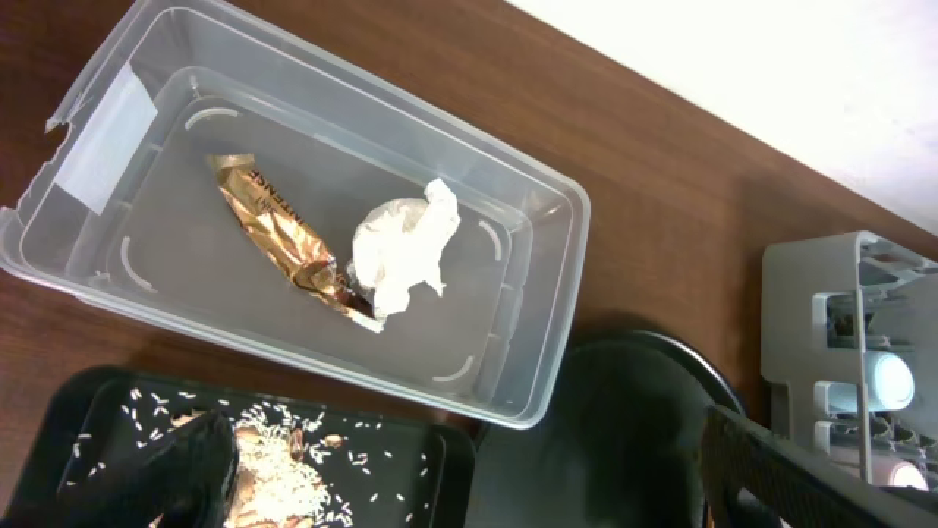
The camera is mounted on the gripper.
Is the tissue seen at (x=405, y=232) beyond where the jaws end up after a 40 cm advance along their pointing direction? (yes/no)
No.
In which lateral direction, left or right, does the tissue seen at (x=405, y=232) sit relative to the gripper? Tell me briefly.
From what I can see, left.
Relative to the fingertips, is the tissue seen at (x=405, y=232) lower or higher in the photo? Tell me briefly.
In the photo, the tissue seen at (x=405, y=232) appears higher than the fingertips.
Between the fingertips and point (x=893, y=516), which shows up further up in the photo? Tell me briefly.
The fingertips are further up in the photo.
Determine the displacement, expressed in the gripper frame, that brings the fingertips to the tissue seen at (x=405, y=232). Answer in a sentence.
Move the gripper 4.9 cm to the left, 6.5 cm down and 26.5 cm forward.
